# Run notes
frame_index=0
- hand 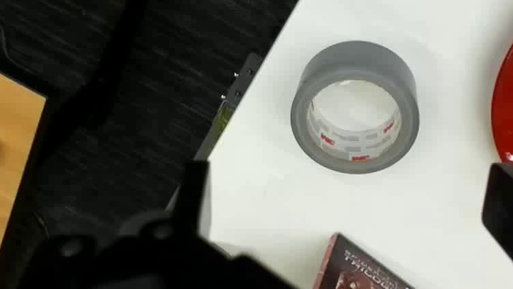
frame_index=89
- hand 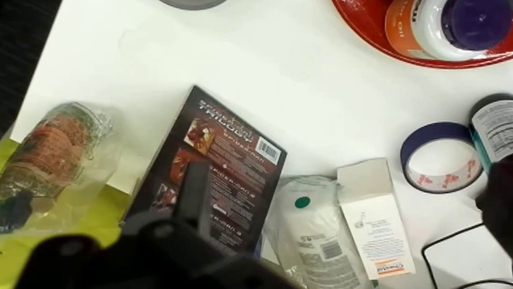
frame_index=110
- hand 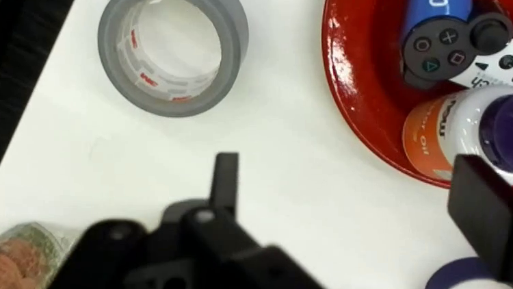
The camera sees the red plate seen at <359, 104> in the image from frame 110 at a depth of 38.3 cm.
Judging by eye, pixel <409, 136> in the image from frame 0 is 40.3 cm from the camera.
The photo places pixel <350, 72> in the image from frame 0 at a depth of 38.2 cm.
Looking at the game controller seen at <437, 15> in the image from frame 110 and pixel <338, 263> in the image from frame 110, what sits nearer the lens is the game controller seen at <437, 15> in the image from frame 110.
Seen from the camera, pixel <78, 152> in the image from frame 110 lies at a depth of 45.4 cm.
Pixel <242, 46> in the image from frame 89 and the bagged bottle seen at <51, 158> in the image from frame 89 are 22.6 cm apart.
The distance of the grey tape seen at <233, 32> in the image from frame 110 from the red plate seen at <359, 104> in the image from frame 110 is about 11.3 cm.
